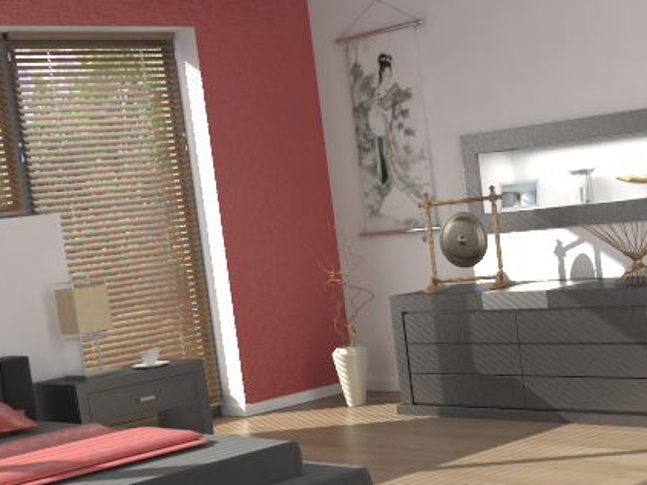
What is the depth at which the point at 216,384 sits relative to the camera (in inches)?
300

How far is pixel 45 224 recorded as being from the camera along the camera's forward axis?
6.72 m

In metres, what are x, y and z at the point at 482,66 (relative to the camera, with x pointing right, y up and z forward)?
(0.81, 0.89, 6.99)

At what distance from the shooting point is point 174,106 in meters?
7.55

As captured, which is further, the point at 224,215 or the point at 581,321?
the point at 224,215

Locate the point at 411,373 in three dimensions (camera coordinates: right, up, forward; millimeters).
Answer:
(444, -662, 6849)

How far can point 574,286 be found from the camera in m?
6.13

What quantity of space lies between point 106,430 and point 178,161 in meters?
2.55

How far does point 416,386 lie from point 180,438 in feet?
7.21

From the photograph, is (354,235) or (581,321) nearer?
(581,321)

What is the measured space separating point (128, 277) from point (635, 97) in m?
2.81

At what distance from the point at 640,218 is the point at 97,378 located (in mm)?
2637

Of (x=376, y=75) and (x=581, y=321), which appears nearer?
(x=581, y=321)

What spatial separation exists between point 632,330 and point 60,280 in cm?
278

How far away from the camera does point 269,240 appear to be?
25.2 ft

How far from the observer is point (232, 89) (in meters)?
7.60

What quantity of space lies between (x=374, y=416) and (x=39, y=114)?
2269 millimetres

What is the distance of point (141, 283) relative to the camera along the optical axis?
735 centimetres

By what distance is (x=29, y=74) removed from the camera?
704 cm

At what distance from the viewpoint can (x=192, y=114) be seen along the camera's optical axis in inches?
298

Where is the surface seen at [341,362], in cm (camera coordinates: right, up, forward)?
(9, -65, 733)
